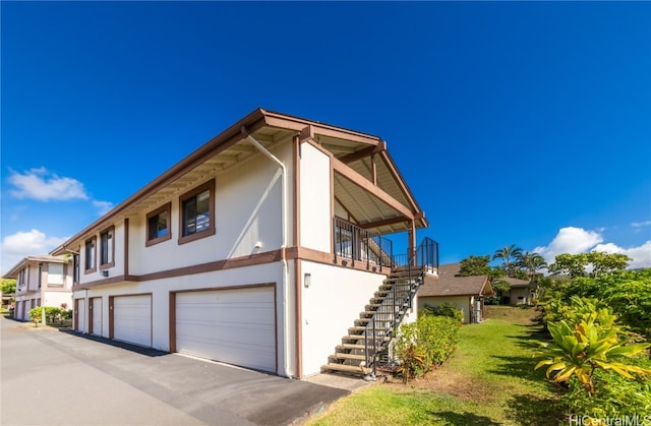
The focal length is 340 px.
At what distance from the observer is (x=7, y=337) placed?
17359 millimetres

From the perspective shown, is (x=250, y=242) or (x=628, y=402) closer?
(x=628, y=402)

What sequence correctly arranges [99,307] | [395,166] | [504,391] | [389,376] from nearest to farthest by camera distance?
[504,391]
[389,376]
[395,166]
[99,307]

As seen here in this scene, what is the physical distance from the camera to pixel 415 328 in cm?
860

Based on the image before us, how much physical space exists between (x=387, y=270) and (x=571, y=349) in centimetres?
833

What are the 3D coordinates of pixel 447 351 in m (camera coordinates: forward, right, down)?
(9.33, 3.31, 3.77)

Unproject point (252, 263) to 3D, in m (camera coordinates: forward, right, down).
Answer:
(8.66, -1.84, 1.29)

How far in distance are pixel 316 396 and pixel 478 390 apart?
312 centimetres

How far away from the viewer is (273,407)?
223 inches

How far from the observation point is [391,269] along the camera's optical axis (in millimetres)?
12742

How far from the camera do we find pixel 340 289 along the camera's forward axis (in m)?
9.20

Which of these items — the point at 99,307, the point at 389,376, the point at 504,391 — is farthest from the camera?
the point at 99,307

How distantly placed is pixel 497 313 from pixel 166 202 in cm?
2971

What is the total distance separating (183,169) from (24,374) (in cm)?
648

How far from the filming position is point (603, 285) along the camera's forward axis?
27.1 feet

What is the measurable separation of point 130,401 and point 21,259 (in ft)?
112

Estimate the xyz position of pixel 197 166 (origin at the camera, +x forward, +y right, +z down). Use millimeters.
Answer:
(9305, -3470, -1272)

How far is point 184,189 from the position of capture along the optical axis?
1157 cm

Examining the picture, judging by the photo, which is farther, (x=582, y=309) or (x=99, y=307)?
(x=99, y=307)

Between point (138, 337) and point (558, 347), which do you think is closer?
point (558, 347)

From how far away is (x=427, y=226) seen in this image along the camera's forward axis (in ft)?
51.8

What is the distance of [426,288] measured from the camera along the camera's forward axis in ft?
89.7

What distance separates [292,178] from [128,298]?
11148 millimetres
